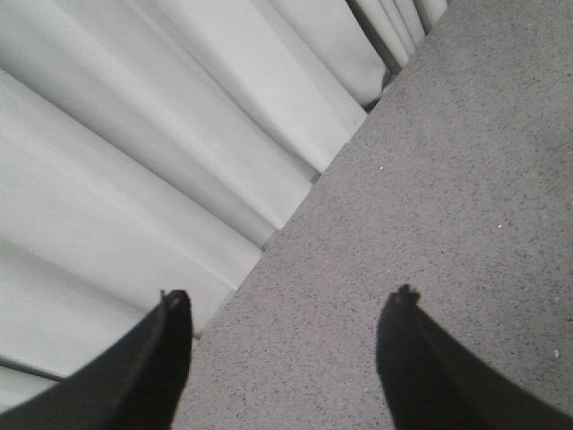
Question: In three-dimensional space, how far apart are the point at <505, 384> and the point at <284, 23>?
A. 28.9cm B. 55.8cm
Answer: B

Question: Work out whether the point at <416, 279> or the point at <371, 154> is the more distant one.
A. the point at <416, 279> B. the point at <371, 154>
Answer: B

Question: What is the depth value of the point at <68, 46>?
A. 67.6cm B. 43.8cm
Answer: B

Question: Distance from the point at <371, 154> to the point at <534, 138>?
A. 7.3cm B. 12.6cm C. 4.3cm D. 21.6cm
Answer: D

